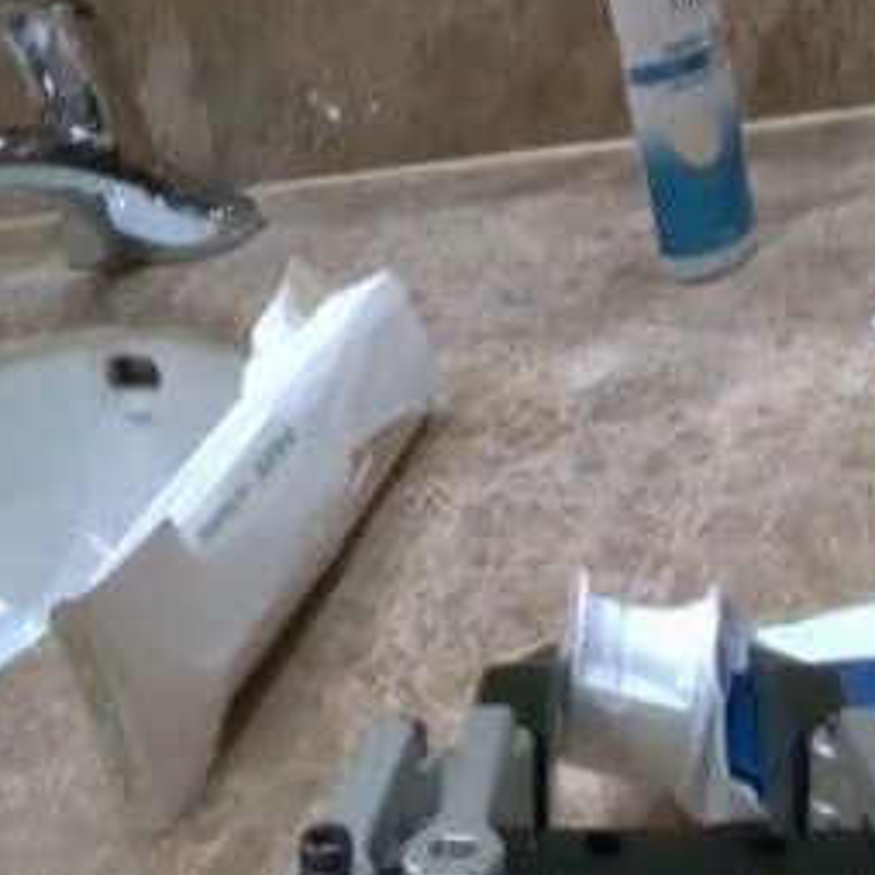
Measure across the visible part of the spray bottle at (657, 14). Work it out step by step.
Physical size ≈ 3.9 cm
Opposite edges: (611, 23), (723, 2)
Size in pixels = √((723 − 611)² + (23 − 2)²) = 114 px
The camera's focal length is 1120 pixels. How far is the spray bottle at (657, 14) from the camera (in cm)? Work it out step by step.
Distance = focal length × physical size ÷ size in pixels = 1120 × 3.9 ÷ 114 = 38.3 cm
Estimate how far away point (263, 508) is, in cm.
28.8
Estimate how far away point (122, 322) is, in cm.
61.3
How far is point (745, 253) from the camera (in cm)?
41.4
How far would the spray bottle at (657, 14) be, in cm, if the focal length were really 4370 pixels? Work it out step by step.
Distance = focal length × physical size ÷ size in pixels = 4370 × 3.9 ÷ 114 = 149.5 cm
